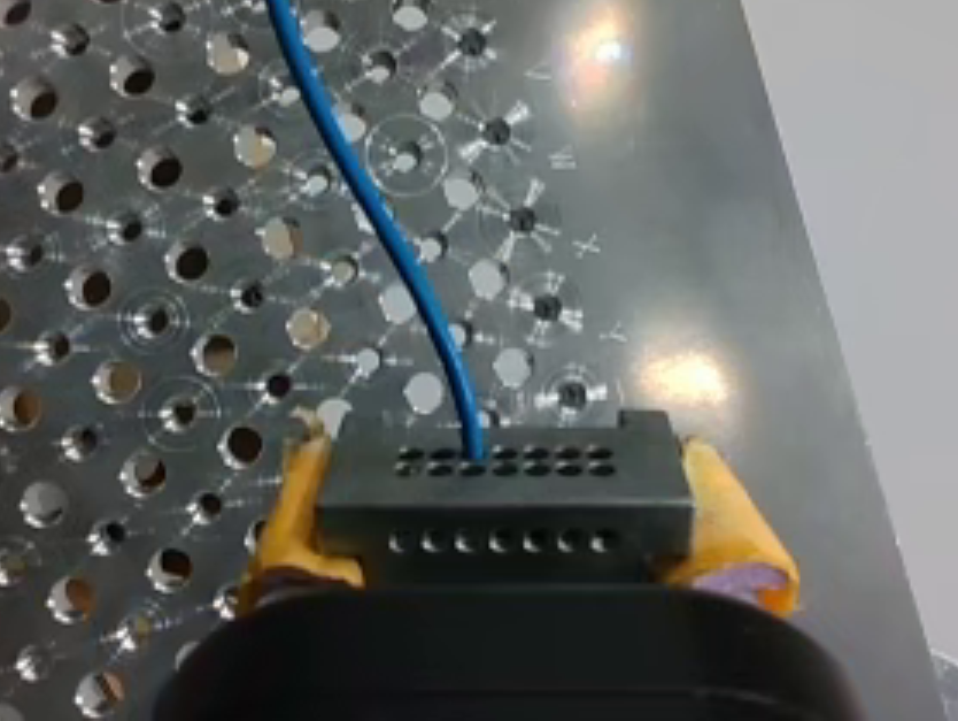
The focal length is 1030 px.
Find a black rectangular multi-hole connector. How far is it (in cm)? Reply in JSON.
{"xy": [570, 508], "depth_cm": 10.4}
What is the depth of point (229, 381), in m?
0.215
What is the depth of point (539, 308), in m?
0.224
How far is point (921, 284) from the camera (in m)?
0.240
